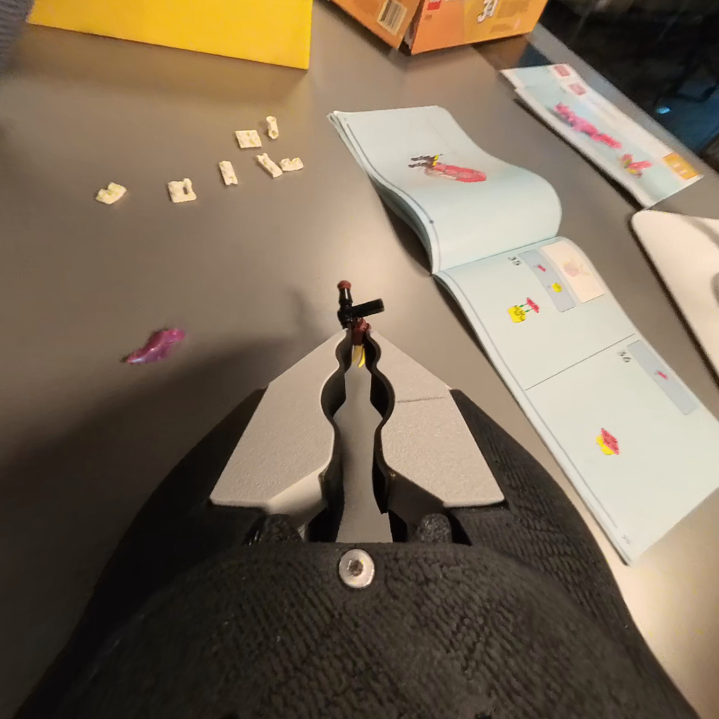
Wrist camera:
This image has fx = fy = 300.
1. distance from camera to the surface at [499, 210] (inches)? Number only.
8.9
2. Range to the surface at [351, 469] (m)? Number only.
0.150
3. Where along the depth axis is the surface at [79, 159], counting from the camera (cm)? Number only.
20.5
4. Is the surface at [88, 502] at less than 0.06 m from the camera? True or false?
false
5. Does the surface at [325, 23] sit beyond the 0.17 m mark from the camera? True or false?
true
